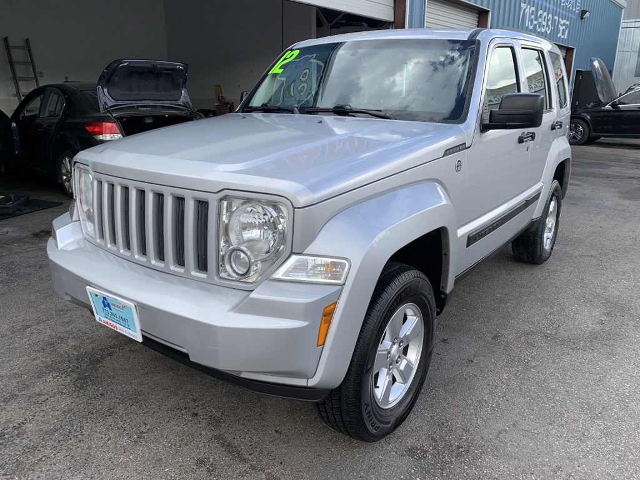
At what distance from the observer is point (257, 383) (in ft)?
5.99

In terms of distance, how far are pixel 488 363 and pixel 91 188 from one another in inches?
94.0

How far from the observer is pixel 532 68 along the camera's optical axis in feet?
12.1

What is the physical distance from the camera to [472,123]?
2689 millimetres

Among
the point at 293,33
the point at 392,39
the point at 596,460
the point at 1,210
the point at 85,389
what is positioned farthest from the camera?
the point at 293,33

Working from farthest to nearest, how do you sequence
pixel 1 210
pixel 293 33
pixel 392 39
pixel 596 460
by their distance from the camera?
pixel 293 33
pixel 1 210
pixel 392 39
pixel 596 460

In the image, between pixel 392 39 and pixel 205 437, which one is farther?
pixel 392 39

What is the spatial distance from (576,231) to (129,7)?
44.7 ft

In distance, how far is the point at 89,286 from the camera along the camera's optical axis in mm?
2127

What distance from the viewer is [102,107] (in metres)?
5.77

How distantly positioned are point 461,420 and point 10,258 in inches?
163

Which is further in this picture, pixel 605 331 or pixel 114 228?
pixel 605 331

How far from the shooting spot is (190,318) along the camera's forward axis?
1.75 metres

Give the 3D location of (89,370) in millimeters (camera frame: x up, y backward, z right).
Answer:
(-733, -2764, -1289)

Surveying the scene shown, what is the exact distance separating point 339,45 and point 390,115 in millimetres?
877

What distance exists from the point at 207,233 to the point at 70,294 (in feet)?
2.89

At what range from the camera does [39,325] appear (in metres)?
3.28

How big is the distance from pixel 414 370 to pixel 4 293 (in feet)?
10.4

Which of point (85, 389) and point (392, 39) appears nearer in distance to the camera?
point (85, 389)

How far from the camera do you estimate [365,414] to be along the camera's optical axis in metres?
2.04

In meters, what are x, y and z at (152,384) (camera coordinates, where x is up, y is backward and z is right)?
(-0.77, -2.65, -0.90)

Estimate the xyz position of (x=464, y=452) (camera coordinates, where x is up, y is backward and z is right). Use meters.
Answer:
(-0.94, -2.20, 0.64)

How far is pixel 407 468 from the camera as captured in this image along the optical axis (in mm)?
2107
